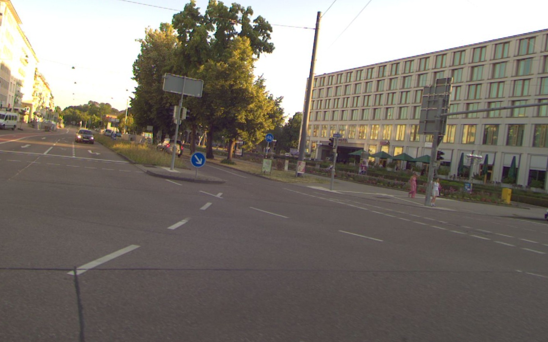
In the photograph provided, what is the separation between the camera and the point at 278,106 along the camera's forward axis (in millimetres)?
41153

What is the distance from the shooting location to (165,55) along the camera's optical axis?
63254mm

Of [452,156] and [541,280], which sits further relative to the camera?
[452,156]

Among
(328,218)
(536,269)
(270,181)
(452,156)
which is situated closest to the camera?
(536,269)

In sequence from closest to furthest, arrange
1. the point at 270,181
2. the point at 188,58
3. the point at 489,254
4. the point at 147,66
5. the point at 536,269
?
the point at 536,269 → the point at 489,254 → the point at 270,181 → the point at 188,58 → the point at 147,66

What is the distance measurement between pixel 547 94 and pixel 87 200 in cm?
6555

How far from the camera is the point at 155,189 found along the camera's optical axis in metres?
12.4

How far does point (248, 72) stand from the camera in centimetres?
3537

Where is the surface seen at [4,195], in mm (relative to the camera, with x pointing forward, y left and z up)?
(7998, 5373, -472)

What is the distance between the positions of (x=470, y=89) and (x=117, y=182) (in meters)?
69.1

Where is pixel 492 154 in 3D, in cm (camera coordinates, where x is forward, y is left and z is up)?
(6521, -3275, 240)

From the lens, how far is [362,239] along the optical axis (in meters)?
8.69

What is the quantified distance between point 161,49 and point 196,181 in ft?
173

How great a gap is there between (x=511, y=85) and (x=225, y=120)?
47687 millimetres

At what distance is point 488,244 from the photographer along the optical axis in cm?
1060

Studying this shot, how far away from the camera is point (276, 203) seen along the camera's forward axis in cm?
1334

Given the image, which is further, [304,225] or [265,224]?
[304,225]

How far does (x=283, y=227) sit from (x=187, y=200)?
333 centimetres

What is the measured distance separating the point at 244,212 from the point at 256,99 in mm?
25303

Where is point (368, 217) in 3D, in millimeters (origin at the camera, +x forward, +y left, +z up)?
(13325, -2907, -1366)

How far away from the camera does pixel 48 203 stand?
7.87m

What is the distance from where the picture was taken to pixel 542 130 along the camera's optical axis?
59084 millimetres

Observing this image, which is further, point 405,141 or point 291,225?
point 405,141
